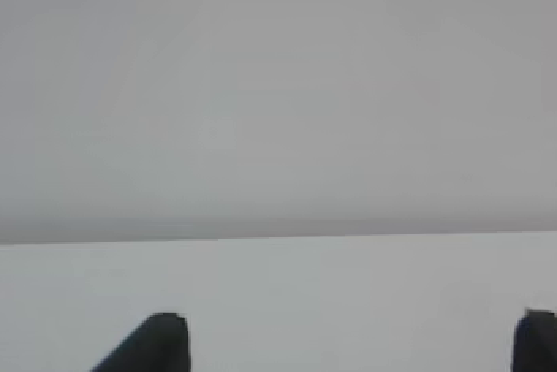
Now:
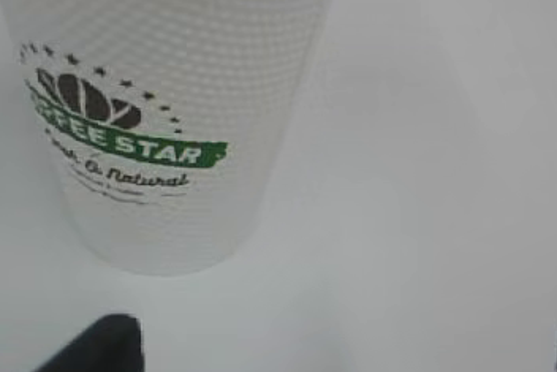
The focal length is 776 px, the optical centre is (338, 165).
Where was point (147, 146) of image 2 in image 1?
out of view
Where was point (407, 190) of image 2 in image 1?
out of view
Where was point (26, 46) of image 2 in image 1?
out of view
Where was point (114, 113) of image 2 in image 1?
out of view
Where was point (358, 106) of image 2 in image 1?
out of view
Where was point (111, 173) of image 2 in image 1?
out of view
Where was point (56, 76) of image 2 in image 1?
out of view
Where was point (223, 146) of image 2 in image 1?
out of view
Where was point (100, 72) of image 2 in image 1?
out of view
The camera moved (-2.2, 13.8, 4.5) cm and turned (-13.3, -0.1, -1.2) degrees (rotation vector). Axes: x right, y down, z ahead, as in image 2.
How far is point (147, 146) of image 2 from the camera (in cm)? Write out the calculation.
In image 1: out of view, so can't triangulate
Depth: about 17.9 cm
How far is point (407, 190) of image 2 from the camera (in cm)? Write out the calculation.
In image 1: out of view, so can't triangulate
Depth: about 26.4 cm
